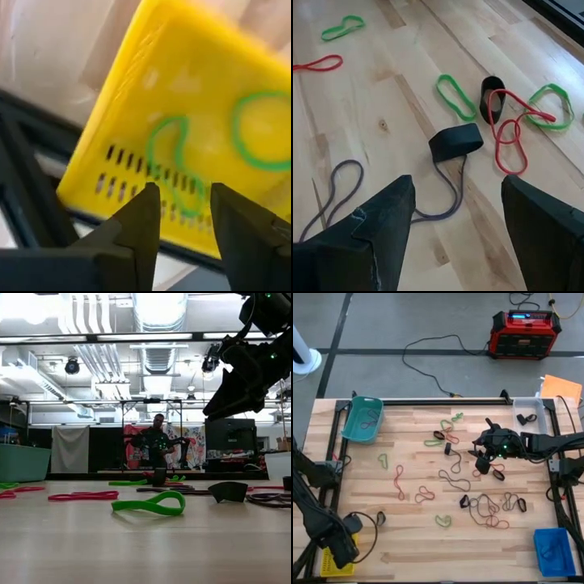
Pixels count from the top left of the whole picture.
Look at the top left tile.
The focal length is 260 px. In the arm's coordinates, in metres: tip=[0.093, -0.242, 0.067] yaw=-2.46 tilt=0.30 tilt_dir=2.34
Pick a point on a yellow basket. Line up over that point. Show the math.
Yellow basket: pixel (226, 138)
Spot straight below the gripper: (175, 108)
Gap right in the picture ≈ 0.035 m
Gap up in the picture ≈ -0.023 m
Picture right, in the arm's axes = (cos(yaw), sin(yaw)) = (cos(-2.46), sin(-2.46)) = (-0.777, -0.630)
Picture up, in the arm's axes = (-sin(yaw), cos(yaw)) = (0.630, -0.777)
Move = gap right × picture right + gap up × picture up = 0.035 × (-0.777, -0.630) + (-0.023) × (0.630, -0.777) = (-0.042, -0.004) m
New position = tip + move = (0.093, -0.242) + (-0.042, -0.004) = (0.051, -0.246) m
Distance to move = √((-0.042)² + (-0.004)²) = 0.042 m
Lined up before moving (within 0.02 m)? 0.042 ≥ 0.02, so no
